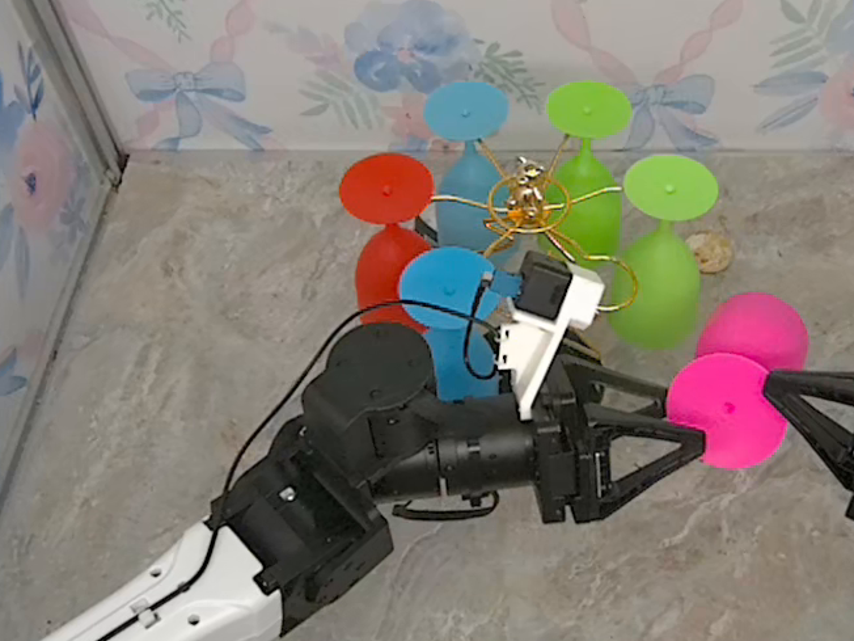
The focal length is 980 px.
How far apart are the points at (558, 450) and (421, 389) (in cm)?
9.1
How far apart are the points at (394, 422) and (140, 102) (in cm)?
84.9
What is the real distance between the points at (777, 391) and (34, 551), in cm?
71.6
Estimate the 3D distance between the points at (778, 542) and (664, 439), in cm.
41.2
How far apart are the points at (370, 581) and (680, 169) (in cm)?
41.5
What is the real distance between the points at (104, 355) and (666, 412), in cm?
68.6
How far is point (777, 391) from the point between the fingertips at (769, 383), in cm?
0.8
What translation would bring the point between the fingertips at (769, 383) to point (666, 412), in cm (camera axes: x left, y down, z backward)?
5.9, 2.2, -3.0
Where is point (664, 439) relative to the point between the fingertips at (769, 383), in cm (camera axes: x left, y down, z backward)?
6.8, 3.0, 2.7
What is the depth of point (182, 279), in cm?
111.6
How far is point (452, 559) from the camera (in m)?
0.91
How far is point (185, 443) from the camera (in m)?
0.99
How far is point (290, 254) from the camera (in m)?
1.14
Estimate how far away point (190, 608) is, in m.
0.49
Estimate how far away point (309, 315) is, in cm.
108.6
